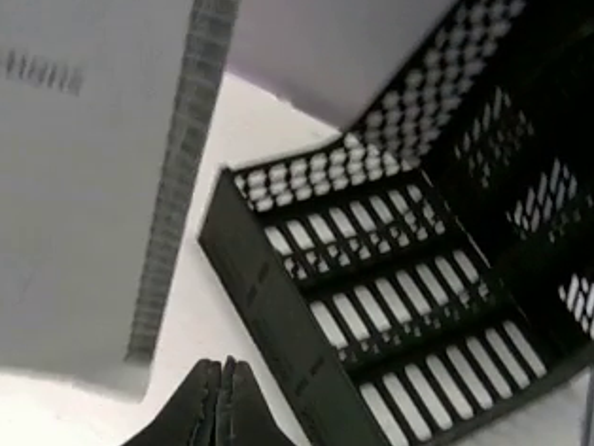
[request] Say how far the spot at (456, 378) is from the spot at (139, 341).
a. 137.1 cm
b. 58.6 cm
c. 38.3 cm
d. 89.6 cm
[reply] c
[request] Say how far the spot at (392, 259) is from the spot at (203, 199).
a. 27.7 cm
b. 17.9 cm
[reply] b
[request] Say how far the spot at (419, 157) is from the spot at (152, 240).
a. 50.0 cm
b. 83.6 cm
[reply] a
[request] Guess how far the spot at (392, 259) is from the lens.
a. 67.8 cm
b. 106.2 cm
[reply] a
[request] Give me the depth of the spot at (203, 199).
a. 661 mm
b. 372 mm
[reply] a
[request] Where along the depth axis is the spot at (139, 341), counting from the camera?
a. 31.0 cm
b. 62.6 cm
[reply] a
